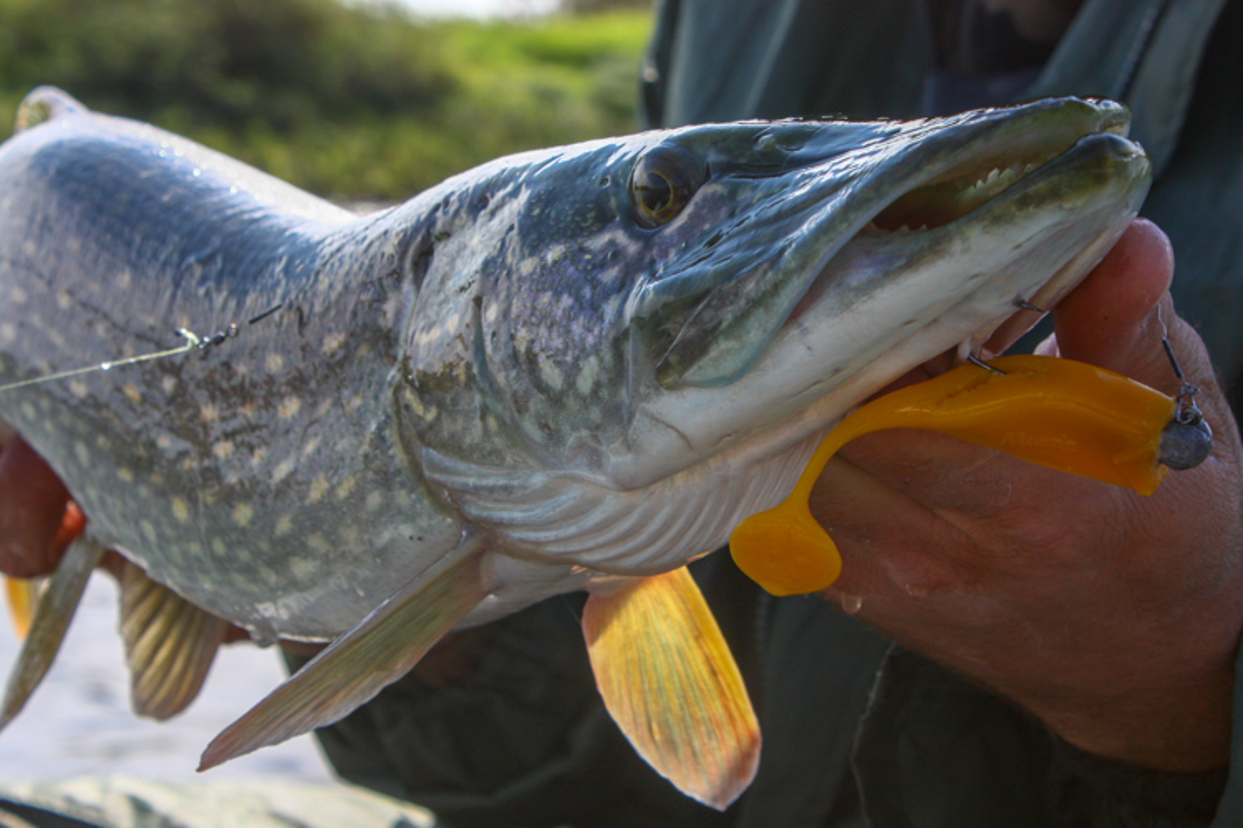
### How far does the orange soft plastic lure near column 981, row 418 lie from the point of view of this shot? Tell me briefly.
364 mm, roughly.

